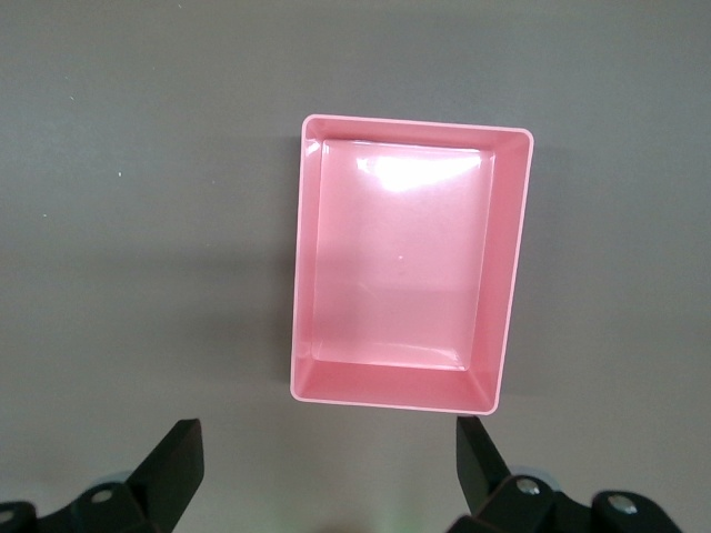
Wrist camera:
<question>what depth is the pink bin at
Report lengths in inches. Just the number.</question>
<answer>21.8</answer>
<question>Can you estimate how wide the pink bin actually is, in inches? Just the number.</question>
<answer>9.6</answer>
